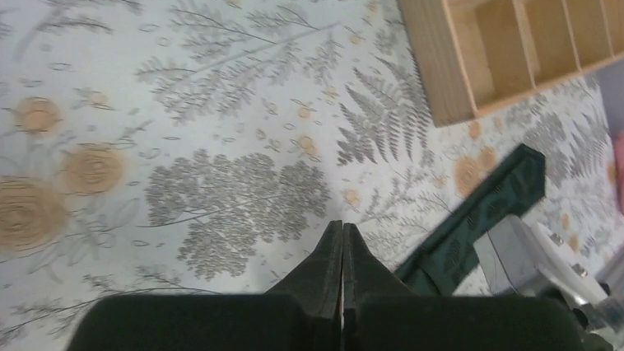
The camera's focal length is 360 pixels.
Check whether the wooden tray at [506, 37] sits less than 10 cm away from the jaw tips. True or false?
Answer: False
